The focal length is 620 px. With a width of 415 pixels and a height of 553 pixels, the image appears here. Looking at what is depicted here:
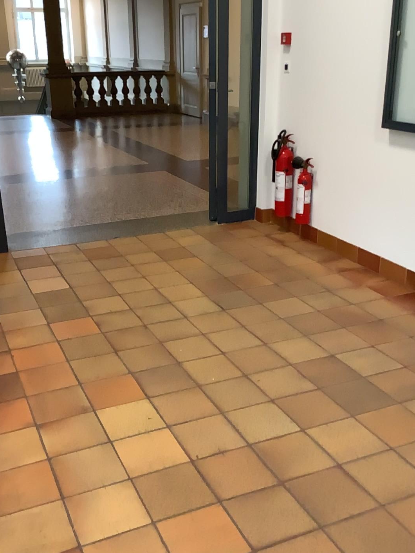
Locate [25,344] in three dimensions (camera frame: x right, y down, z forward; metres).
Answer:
(-0.97, 0.36, 3.30)

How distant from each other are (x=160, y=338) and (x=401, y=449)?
1418mm

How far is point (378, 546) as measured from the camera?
1.99 metres

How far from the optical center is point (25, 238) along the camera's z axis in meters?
4.93

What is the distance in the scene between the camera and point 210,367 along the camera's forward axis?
3.10 metres

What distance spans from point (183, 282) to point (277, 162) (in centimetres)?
143

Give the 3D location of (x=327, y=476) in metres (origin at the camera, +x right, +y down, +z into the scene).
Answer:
(0.45, 0.74, 2.32)

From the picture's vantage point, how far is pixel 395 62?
12.8 feet

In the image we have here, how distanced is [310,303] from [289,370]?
33.9 inches

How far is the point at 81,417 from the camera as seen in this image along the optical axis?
2.67 m

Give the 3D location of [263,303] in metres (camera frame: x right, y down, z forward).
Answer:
(0.34, 0.16, 3.84)

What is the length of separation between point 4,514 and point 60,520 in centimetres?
20

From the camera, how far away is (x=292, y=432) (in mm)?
2580

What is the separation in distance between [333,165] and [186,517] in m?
3.16

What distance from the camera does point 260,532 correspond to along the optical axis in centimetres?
204

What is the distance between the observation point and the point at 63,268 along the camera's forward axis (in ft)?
14.3

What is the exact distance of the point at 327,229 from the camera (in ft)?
15.8

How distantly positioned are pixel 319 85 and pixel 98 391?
9.67ft
